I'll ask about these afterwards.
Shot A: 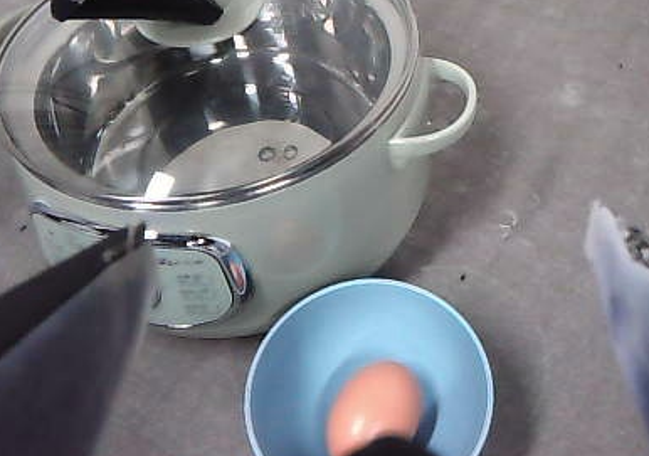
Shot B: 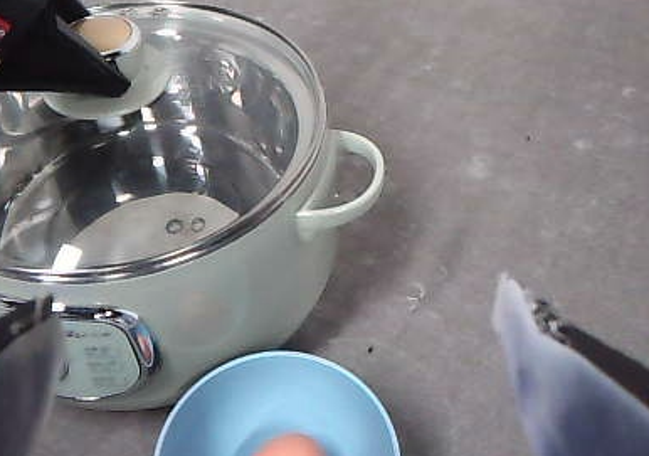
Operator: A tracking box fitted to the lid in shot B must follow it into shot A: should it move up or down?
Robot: up
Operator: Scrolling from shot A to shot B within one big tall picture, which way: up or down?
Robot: up
